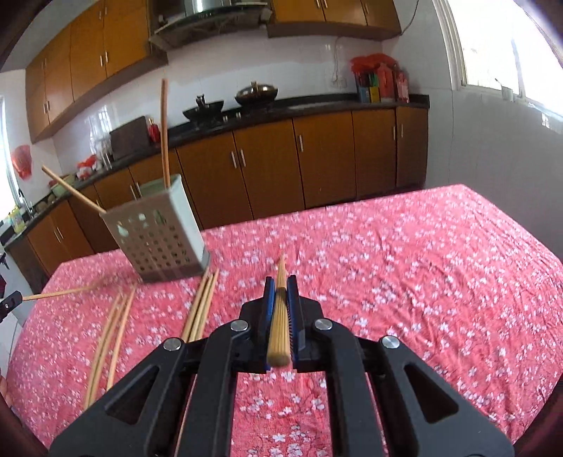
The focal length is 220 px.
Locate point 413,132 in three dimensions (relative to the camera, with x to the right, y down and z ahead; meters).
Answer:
(1.057, -0.763, 1.372)

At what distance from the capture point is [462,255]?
246mm

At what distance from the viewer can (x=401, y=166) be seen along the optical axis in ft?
4.983

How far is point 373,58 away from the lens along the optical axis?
4.452ft

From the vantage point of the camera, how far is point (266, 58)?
1424 millimetres

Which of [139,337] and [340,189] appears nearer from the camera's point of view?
[139,337]

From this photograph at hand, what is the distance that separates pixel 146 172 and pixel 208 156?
45.8 cm

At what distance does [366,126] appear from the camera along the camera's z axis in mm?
1318

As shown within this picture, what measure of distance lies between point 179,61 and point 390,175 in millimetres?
2027

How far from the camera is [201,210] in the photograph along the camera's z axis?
1448 millimetres

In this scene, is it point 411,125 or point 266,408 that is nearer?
point 266,408

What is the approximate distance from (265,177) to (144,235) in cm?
120.4

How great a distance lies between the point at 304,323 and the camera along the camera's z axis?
7.8cm

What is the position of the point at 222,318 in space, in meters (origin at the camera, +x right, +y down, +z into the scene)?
(-0.071, 0.109, 0.242)

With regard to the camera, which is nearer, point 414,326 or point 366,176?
point 414,326

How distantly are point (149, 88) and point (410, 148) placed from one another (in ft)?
7.461

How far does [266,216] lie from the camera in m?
1.568
